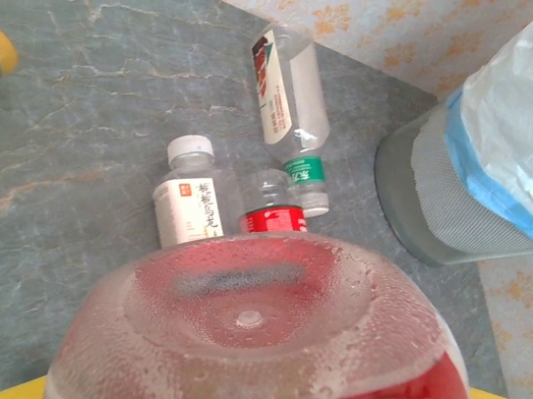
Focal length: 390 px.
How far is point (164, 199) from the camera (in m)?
0.311
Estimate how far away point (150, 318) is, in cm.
6.5
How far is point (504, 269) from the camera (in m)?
0.638
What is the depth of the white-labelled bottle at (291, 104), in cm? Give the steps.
Physical size ≈ 20.5 cm
Edges: (279, 25), (310, 216)
Size in the image = √((310 − 279)² + (216 − 25)²) = 193 px
Depth = focal length × physical size ÷ size in the image = 390 × 20.5 ÷ 193 = 41.4 cm
